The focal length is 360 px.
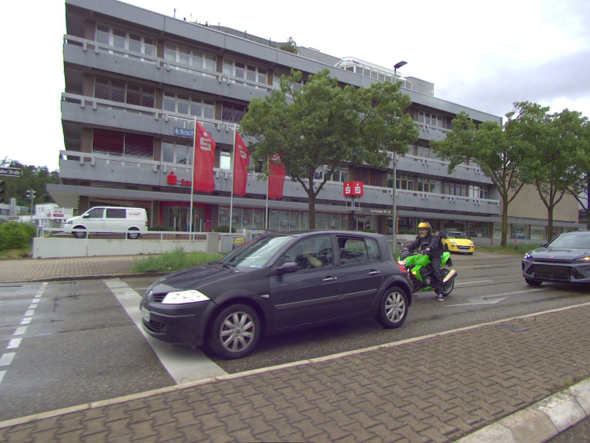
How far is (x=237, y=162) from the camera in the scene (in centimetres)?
2193

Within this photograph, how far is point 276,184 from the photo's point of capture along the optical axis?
23.9 metres

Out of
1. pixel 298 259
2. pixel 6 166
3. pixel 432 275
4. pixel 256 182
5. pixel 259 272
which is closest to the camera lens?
pixel 259 272

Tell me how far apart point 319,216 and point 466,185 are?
79.1 ft

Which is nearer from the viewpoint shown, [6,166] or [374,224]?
[6,166]

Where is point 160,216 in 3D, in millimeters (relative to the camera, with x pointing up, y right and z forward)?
(419, -11061, 29403)

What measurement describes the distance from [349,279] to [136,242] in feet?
53.1

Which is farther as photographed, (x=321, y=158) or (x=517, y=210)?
(x=517, y=210)

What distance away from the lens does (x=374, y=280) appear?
17.9ft

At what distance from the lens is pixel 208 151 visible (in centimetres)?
2072

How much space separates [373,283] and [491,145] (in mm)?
26829

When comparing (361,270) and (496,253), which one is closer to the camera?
(361,270)

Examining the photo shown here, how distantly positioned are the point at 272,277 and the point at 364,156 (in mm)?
13487

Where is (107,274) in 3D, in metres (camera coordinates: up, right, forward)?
(-1.67, -6.18, 11.64)

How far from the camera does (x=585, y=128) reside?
2938cm

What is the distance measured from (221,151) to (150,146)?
5.98m

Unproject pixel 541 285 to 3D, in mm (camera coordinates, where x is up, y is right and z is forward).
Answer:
(-1620, 6483, 9868)

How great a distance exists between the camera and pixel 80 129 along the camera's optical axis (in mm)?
27531

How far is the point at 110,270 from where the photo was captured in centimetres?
1203

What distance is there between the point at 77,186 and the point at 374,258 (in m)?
24.8

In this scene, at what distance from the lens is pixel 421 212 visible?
42378 mm

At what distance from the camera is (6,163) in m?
11.3

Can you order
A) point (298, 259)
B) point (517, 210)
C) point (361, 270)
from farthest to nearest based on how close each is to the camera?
point (517, 210), point (298, 259), point (361, 270)
